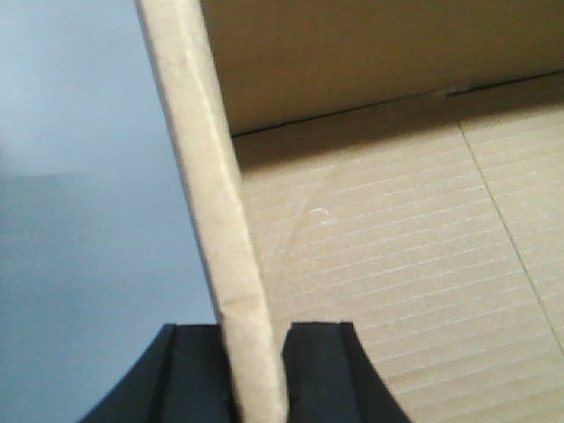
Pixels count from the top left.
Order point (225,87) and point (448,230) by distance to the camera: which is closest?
point (225,87)
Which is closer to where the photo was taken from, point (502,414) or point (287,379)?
point (287,379)
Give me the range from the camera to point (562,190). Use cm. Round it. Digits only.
34
